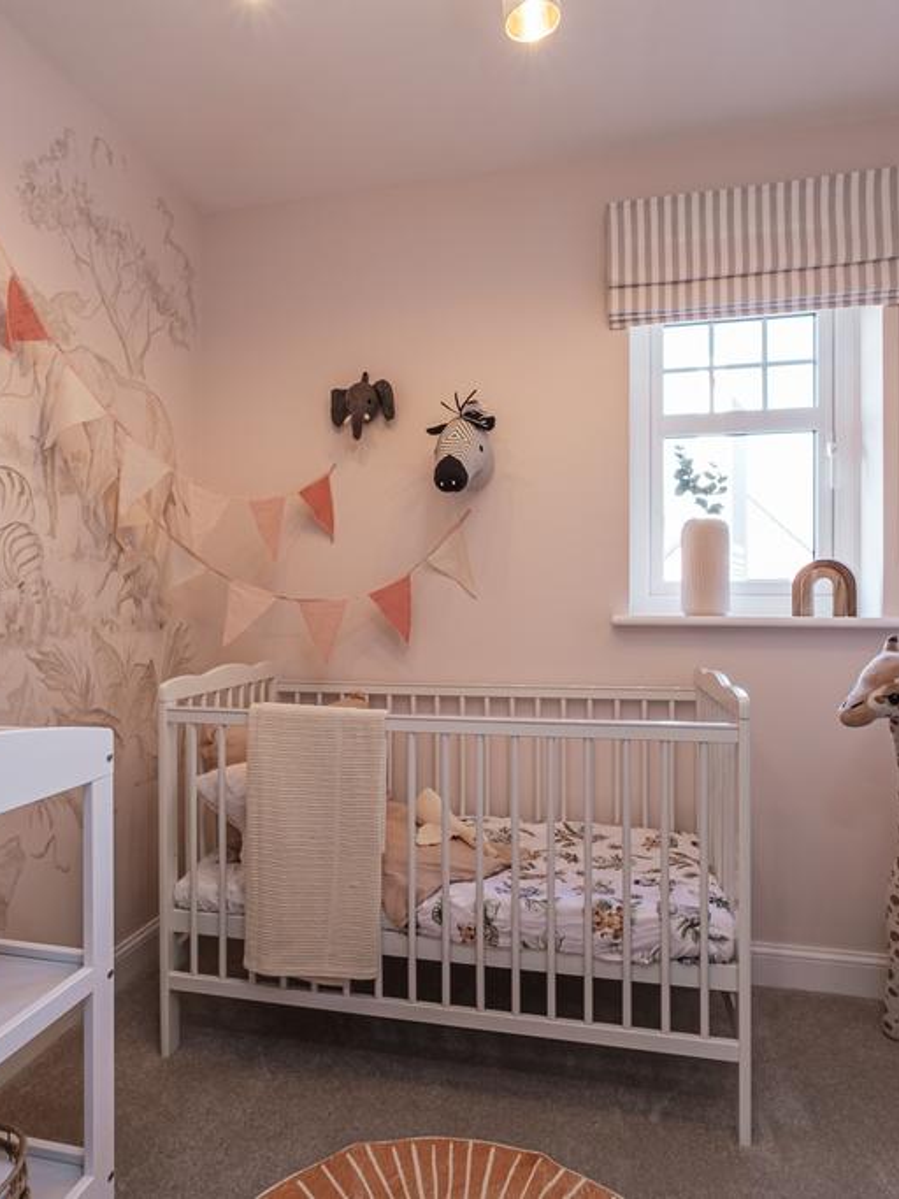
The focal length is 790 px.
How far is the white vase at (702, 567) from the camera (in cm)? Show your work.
Endpoints: (705, 517), (704, 617)
True size ≈ 29.1 cm
Apparent size = √((705 - 704)² + (617 - 517)²) = 100 px
Distance = focal length · true size / apparent size = 790 · 29.1 / 100 = 229.9 cm
